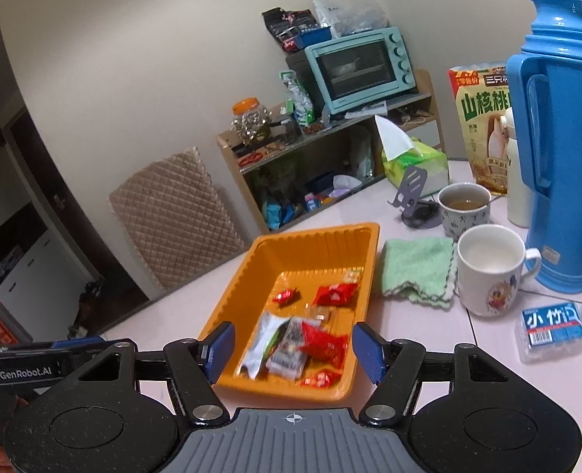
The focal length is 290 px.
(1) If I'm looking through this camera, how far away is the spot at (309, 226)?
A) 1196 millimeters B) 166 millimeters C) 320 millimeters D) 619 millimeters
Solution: D
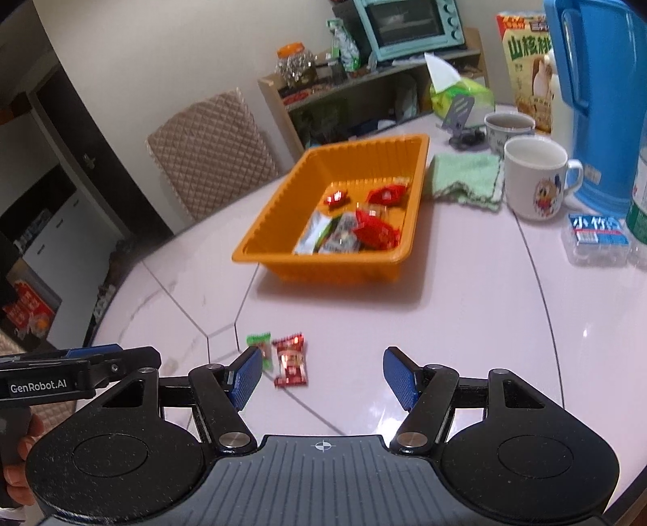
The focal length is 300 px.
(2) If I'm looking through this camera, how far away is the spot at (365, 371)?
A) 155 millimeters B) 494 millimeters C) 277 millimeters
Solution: C
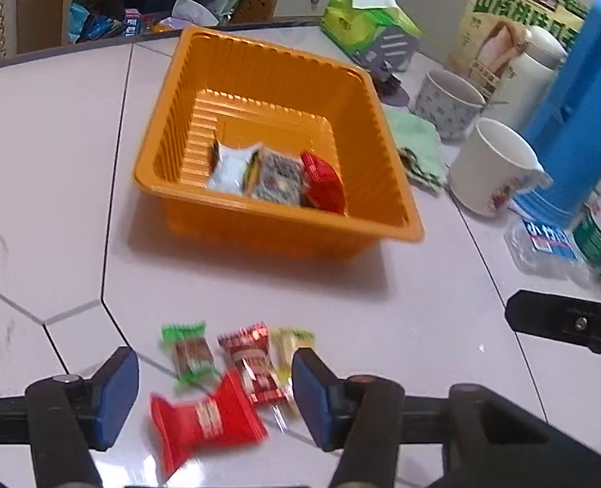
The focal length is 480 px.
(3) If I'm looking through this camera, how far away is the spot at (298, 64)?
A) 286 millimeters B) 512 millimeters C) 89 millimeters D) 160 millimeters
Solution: B
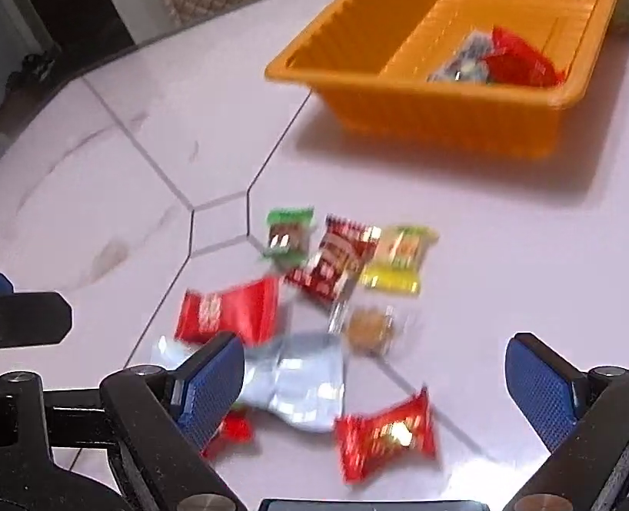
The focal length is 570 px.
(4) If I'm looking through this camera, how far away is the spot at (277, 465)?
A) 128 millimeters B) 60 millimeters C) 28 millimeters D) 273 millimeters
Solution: D
